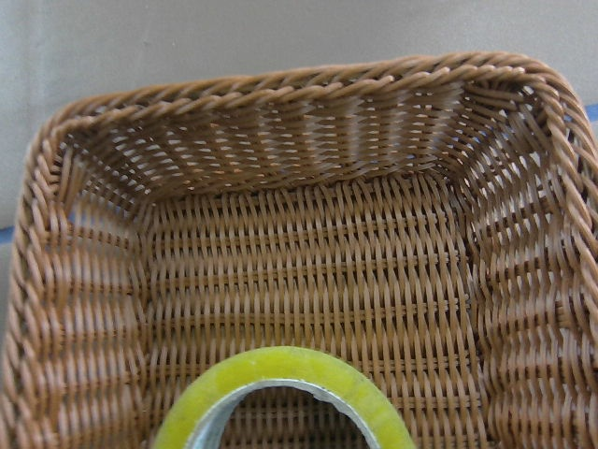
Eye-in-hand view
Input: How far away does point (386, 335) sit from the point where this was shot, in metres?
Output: 0.221 m.
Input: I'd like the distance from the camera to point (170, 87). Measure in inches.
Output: 7.8 in.
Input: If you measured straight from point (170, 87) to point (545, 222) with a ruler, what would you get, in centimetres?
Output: 17.4 cm.
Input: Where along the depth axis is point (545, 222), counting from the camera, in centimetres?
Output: 18.2 cm.
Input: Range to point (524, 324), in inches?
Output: 7.4 in.
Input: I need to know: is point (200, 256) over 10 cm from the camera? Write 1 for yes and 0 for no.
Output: 1
